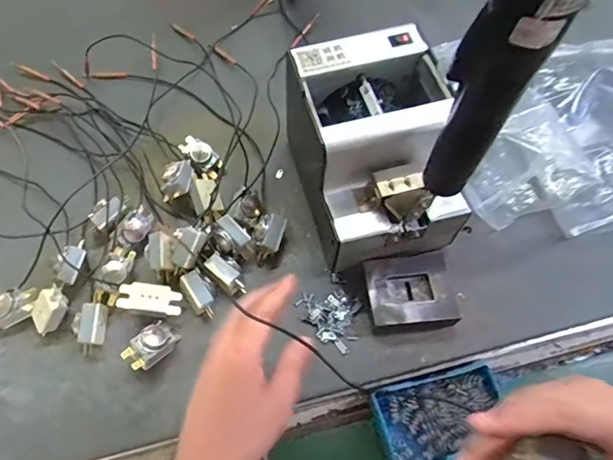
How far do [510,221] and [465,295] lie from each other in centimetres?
10.1

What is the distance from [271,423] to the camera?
13.31 inches

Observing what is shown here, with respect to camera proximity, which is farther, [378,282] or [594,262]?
[594,262]

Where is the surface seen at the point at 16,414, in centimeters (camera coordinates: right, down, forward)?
(-27.6, 17.6, 43.1)

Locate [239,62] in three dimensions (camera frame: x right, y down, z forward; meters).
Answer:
(-0.089, -0.220, 0.611)

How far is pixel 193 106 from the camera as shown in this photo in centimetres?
58.4

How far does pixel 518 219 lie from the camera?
1.782ft

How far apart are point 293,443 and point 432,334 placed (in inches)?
6.58

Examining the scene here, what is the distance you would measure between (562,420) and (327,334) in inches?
9.21

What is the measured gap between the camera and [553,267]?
0.530m

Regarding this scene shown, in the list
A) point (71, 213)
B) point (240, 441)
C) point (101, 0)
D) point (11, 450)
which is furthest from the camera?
point (101, 0)

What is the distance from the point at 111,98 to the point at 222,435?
44.5 centimetres

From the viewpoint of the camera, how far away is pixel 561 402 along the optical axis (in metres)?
0.280

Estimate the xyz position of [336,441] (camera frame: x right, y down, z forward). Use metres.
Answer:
(0.025, 0.198, 0.468)

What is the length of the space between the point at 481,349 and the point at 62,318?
406 mm

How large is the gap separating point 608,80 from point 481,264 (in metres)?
0.300

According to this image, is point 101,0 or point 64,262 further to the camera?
point 101,0

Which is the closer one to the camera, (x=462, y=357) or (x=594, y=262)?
(x=462, y=357)

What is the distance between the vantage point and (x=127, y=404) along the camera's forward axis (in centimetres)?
44.2

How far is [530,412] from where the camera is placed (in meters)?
0.275

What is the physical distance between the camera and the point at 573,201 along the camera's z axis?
1.791ft

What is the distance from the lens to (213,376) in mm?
344

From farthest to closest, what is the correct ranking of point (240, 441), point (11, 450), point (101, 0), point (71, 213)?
point (101, 0) → point (71, 213) → point (11, 450) → point (240, 441)
